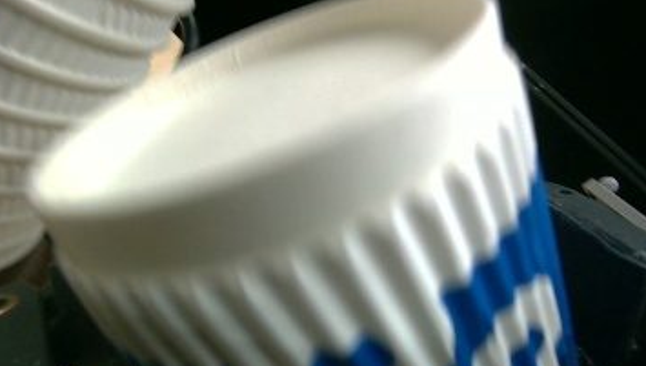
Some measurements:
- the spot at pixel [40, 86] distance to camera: 10 cm.
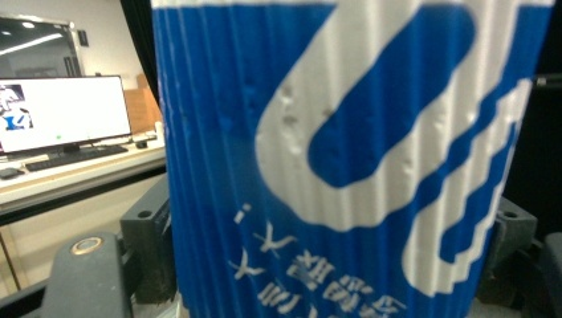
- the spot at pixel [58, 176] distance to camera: 122 cm.
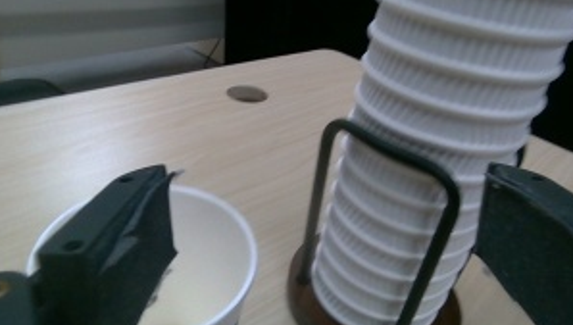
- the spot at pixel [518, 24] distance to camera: 14 cm.
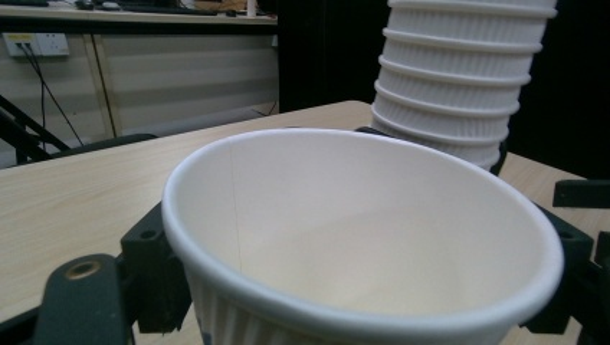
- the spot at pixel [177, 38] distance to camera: 148 cm.
